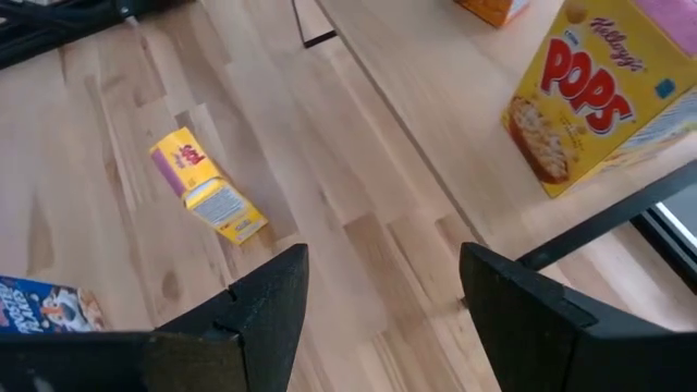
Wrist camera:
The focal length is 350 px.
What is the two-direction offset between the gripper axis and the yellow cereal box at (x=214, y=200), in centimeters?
left 13.2 cm / down 5.4 cm

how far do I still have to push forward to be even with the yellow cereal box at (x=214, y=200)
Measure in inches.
7.3 in

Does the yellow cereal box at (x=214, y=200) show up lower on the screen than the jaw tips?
no

